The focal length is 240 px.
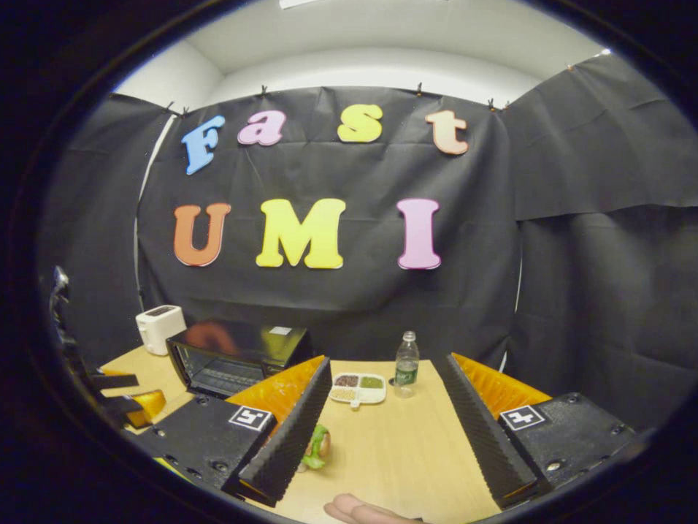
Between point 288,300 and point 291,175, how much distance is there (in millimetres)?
591

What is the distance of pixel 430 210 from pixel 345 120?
630 millimetres

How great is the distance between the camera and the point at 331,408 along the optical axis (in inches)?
19.77

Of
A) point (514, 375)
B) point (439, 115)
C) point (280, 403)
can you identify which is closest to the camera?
point (280, 403)

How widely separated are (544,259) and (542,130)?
0.64m

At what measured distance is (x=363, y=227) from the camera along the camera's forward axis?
933 millimetres

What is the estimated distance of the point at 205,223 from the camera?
88.4 cm

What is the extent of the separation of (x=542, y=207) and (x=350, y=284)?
2.800 ft

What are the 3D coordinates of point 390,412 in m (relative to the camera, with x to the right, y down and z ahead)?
(0.090, 0.434, 0.480)

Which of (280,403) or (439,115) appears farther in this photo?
(439,115)

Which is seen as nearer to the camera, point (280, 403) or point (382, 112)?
point (280, 403)

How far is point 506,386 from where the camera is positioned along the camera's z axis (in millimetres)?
80

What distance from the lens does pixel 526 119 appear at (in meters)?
0.65

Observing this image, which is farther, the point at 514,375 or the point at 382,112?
the point at 382,112

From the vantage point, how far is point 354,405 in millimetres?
500

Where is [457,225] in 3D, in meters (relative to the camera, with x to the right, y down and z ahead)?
(0.453, -0.179, 0.910)

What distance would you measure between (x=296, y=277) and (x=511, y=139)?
1.26 meters

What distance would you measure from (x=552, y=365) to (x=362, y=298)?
2.656ft

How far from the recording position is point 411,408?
494mm

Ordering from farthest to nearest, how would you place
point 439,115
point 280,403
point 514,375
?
1. point 439,115
2. point 514,375
3. point 280,403

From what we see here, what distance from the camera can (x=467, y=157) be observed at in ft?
2.91

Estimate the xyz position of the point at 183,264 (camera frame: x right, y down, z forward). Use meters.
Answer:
(-0.735, 0.010, 0.851)

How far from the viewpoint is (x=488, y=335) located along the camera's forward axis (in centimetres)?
88.0
